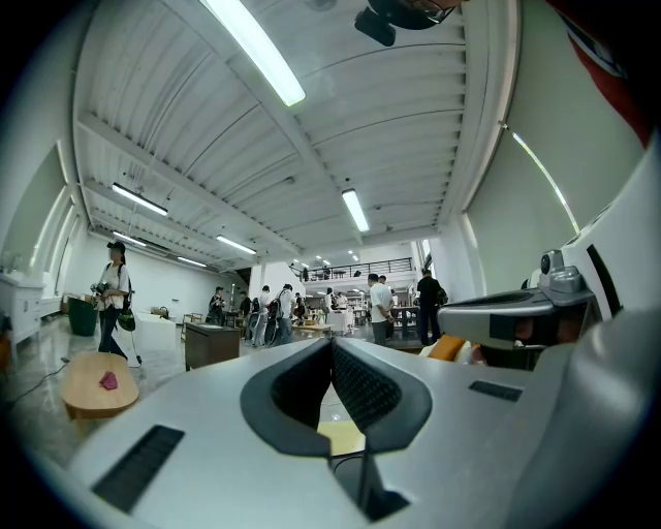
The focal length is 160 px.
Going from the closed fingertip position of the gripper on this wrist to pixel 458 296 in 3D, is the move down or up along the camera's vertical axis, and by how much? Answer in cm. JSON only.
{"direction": "down", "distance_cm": 60.9}

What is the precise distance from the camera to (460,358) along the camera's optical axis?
1502 mm

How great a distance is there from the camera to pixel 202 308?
168.82 inches

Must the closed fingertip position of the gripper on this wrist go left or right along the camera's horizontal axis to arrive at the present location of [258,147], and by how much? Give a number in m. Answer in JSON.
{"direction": "left", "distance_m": 0.999}

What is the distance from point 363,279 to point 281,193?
3.182 metres

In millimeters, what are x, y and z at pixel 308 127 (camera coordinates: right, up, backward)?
(-285, 1688, -1551)

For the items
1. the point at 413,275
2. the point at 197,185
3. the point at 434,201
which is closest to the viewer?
the point at 197,185

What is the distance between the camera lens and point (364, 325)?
4.794 m

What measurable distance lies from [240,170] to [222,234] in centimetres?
250.9

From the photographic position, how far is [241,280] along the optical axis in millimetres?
4935

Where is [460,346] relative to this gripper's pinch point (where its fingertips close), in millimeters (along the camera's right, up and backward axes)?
(1694, -1038, -1470)

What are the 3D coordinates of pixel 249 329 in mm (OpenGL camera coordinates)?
(-2408, -1903, -4091)

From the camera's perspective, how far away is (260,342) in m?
3.780

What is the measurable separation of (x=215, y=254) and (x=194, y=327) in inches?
149.32

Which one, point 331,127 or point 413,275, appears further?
point 413,275

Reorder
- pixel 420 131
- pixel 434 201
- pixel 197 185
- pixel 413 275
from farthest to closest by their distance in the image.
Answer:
pixel 413 275, pixel 434 201, pixel 197 185, pixel 420 131

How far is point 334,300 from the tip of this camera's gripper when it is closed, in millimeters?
4734

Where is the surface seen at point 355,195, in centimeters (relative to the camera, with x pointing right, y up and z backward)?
(36.6, 103.6, -222.6)

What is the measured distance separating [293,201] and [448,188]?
297.8cm

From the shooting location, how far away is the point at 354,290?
4796mm

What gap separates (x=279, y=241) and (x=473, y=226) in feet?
14.870

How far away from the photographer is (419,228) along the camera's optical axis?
3.704 meters

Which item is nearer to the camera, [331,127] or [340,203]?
[331,127]

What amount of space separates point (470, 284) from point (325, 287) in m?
3.656

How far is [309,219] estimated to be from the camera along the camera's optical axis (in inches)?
137.20

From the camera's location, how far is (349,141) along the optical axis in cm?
174.8
